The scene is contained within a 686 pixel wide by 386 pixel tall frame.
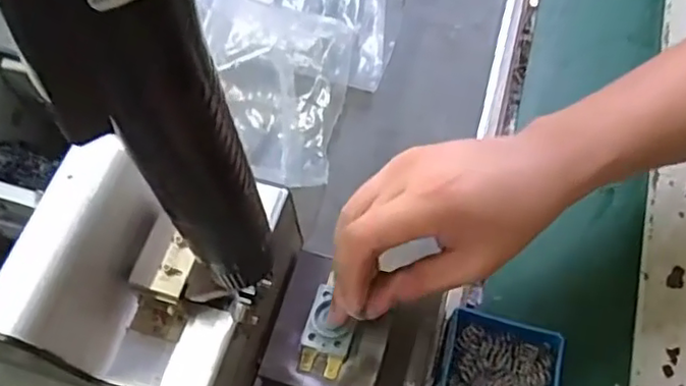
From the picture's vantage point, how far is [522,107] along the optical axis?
0.509 m

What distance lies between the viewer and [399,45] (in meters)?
0.476

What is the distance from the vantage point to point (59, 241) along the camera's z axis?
257 millimetres

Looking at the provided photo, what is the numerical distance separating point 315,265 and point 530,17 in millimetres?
315

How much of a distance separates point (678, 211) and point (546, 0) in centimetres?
20.5

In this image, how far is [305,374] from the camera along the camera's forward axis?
1.144ft

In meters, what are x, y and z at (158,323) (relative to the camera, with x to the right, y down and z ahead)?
(-0.091, 0.064, 0.305)

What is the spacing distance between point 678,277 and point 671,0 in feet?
0.836

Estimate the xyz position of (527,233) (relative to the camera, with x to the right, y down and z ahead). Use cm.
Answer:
(9.2, 2.1, 31.3)

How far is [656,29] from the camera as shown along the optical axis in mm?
533

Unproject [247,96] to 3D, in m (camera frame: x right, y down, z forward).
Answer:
(-0.069, -0.068, 0.463)

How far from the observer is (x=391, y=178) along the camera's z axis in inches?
12.65

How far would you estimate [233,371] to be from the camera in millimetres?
329

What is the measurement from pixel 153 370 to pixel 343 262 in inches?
4.14

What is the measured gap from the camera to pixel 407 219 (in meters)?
0.294

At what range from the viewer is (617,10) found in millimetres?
540

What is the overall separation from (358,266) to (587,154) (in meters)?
0.132
